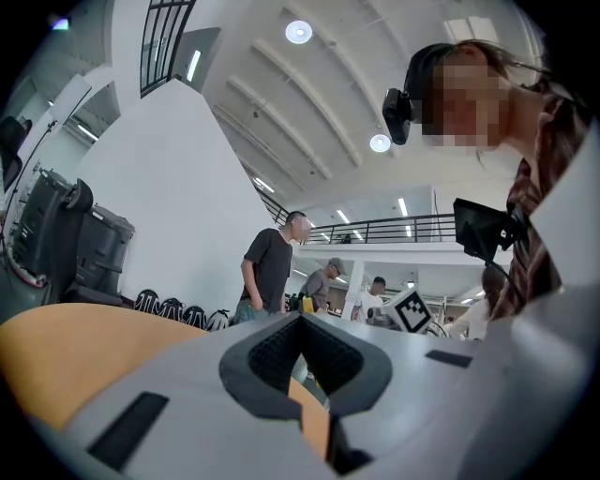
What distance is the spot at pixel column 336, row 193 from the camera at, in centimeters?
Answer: 591.8 cm.
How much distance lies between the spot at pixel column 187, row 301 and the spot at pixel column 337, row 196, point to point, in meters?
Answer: 6.009 m.
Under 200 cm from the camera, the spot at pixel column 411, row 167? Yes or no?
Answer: No.
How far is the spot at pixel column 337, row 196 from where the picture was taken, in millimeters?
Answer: 5835 mm.
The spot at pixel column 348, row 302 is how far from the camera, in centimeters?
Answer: 346.5 cm.
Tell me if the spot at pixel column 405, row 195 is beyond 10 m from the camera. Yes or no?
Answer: No.
